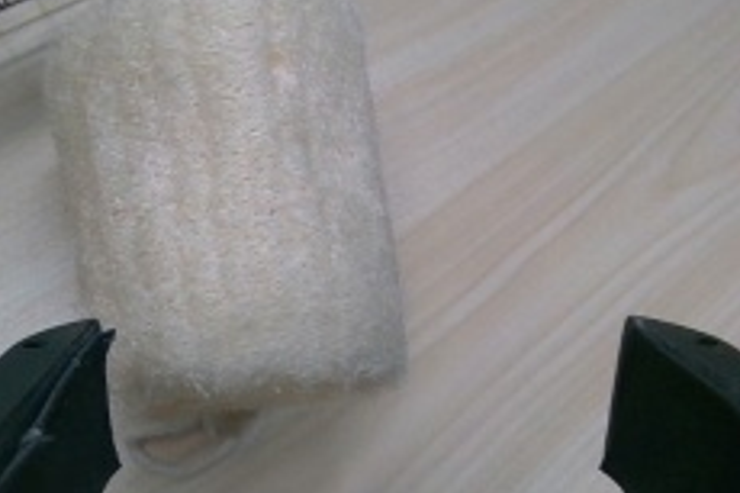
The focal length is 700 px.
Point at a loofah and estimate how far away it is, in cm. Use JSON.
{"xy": [233, 191], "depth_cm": 11.5}
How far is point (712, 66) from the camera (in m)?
0.232
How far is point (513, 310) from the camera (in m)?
0.190
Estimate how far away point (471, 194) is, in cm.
19.7
